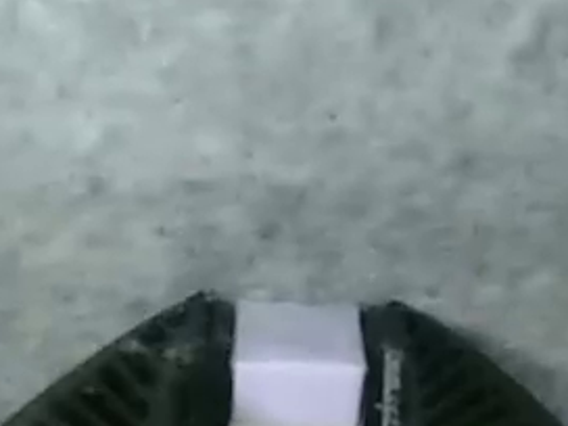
dist pixel (x=510, y=362) to pixel (x=182, y=270)? I need it in inches. Answer: About 1.7in
Between pixel (x=285, y=335) and pixel (x=216, y=170), how far is it? I need it in inches. Answer: About 0.8in
Let me know the depth of pixel (x=182, y=270). I need it in inches. Answer: About 4.7in
I'd like to know the distance between pixel (x=324, y=356) and pixel (x=82, y=289). I need it in inches. Answer: About 1.3in
What distance separates pixel (x=510, y=362) from the camera? I need it in inches. Answer: About 4.8in
From this vantage point, how far off is pixel (x=216, y=170)? I need it in inches. Answer: About 4.5in
